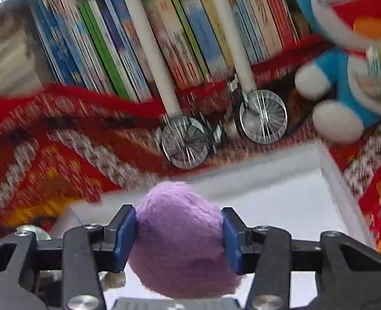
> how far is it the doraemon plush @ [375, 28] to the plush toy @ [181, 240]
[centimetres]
27.3 centimetres
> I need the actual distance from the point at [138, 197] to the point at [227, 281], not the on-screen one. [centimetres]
23.7 centimetres
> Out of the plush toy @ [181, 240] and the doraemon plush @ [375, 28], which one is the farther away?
the doraemon plush
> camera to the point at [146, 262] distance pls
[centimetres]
12.8 centimetres
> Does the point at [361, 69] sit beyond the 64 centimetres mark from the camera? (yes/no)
no
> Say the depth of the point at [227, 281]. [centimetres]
12.6 centimetres
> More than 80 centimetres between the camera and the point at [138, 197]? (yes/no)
no
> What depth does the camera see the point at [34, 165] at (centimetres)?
48.2 centimetres
